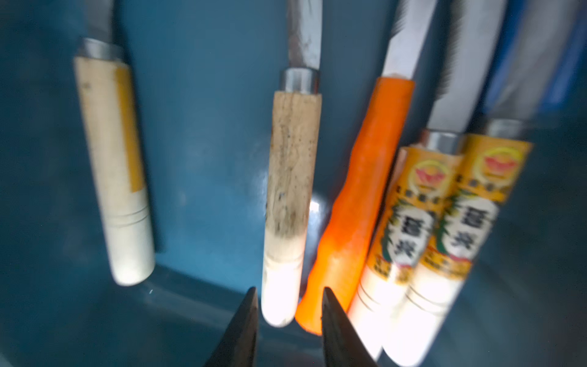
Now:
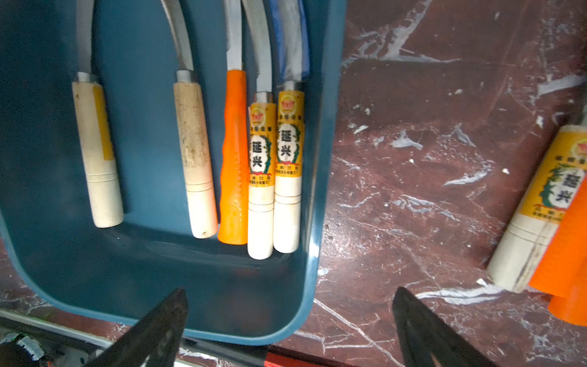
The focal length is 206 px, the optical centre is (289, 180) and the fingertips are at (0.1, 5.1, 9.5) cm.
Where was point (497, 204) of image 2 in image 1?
out of view
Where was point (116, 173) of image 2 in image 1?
[147, 207]
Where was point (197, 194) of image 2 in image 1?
[286, 272]
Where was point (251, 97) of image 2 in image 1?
[412, 130]
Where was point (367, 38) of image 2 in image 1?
out of view
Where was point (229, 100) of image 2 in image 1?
[370, 131]
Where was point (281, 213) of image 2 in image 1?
[414, 321]
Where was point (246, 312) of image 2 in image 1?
out of view
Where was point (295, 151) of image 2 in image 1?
[482, 243]
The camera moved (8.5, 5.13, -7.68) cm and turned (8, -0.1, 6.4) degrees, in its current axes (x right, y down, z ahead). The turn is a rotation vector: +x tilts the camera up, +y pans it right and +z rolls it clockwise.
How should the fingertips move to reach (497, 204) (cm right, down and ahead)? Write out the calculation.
In image 1: out of view, so can't triangulate
Depth by eye ≈ 17.9 cm
Right of the camera ≈ 18.1 cm
Down from the camera ≈ 1.9 cm
From the fingertips = (right, down, depth) - fingertips = (18.1, 1.9, 17.9) - (0.1, 5.1, 9.5) = (18.0, -3.2, 8.4) cm
Between the fingers? no
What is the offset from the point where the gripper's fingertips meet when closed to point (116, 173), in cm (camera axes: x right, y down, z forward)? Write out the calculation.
In image 1: (147, 207)
Lens distortion: small
Corrected for the turn = (147, 207) rotated by (-8, 0.1, -6.4) degrees = (148, 253)
Disparity in y = 253 - 173 = 80 px
Pixels from centre = 253 - 180 = 73 px
Depth = (focal length × move down - pixels from centre × move ahead) / disparity = (206 × 5.13 - 73 × (-7.68)) / 80 = (1056.78 - (-560.64)) / 80 = 1617.42 / 80 = 20.2 cm
Right of the camera = (x - centre x) × depth / focal length = (116 - 289) × 20.2 / 206 = -17.0 cm
Down from the camera = (y - centre y) × depth / focal length = (173 - 180) × 20.2 / 206 = -0.7 cm
From the fingertips = (right, down, depth) - fingertips = (-17.0, -0.7, 20.2) - (0.1, 5.1, 9.5) = (-17.1, -5.8, 10.7) cm
Between the fingers? no
